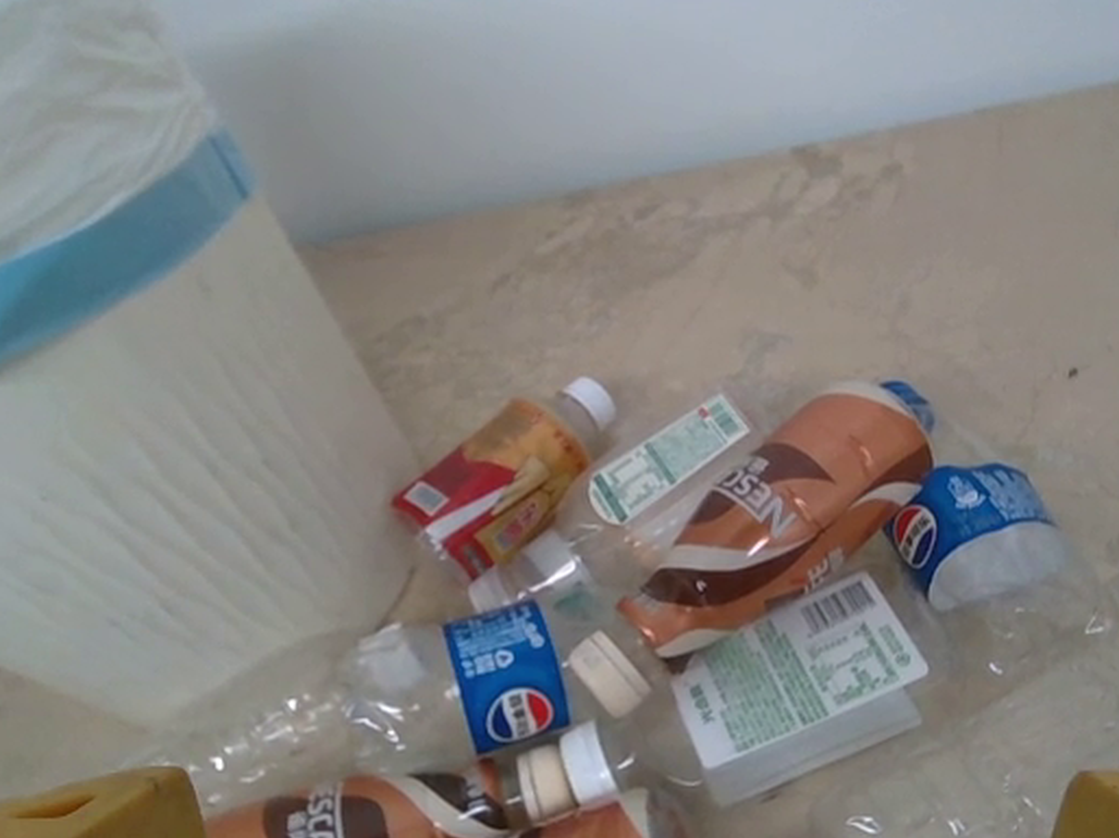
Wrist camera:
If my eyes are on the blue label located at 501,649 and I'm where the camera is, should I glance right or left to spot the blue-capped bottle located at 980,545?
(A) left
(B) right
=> (B)
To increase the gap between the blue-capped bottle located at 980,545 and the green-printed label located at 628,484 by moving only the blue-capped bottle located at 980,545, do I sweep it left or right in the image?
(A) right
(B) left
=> (A)
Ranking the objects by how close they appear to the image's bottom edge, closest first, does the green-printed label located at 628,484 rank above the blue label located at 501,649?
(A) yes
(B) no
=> (B)
